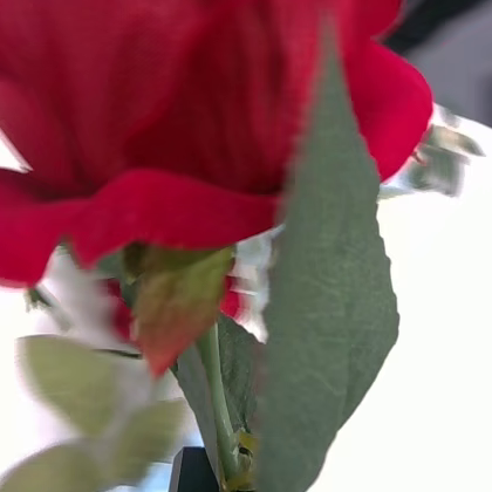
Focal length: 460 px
[request] How long is the big green leaf at (86, 387) in reality?
[reply] 6.2 centimetres.
[request] depth from camera for the big green leaf at (86, 387)
[reply] 24.8 centimetres.
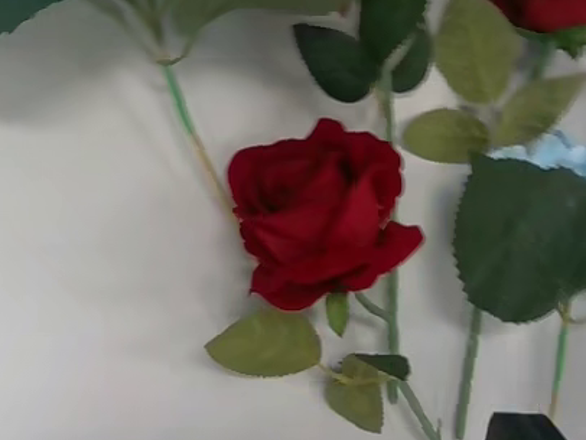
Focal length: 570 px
[request] depth from camera for the red flower at (326, 209)
[reply] 24.7 centimetres.
